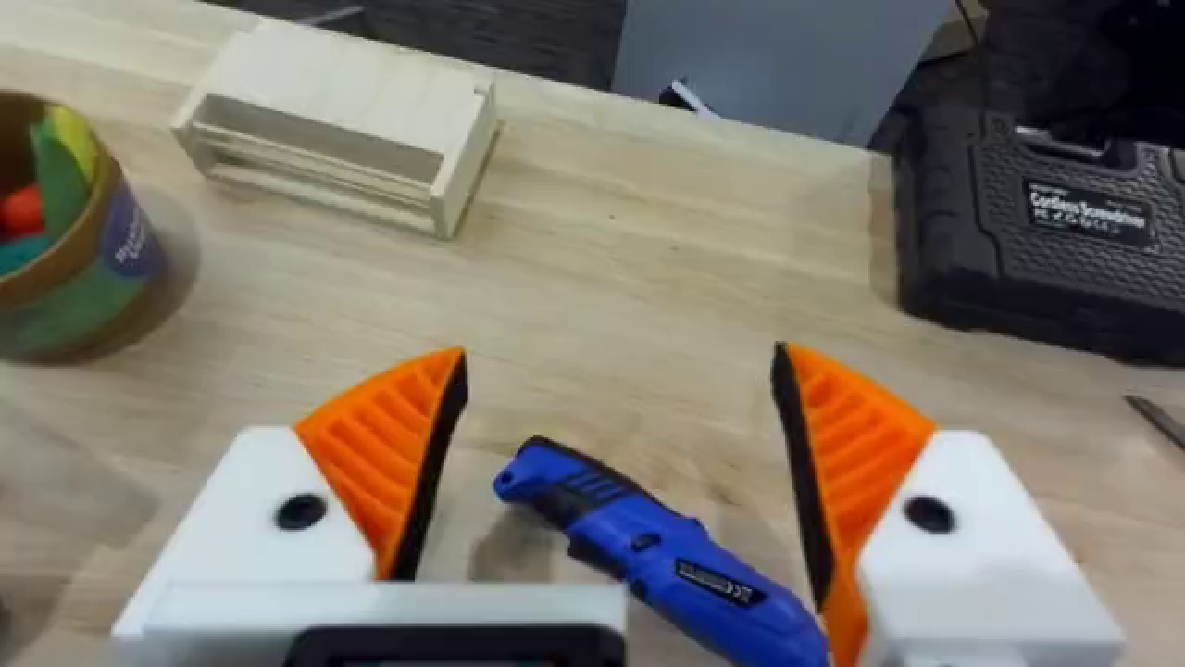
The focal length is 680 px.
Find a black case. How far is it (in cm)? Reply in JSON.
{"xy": [1067, 280], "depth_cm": 44.6}
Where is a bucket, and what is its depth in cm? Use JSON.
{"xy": [76, 293], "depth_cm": 36.8}
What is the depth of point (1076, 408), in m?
0.474
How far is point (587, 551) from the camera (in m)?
0.367
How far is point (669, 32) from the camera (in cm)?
150.9
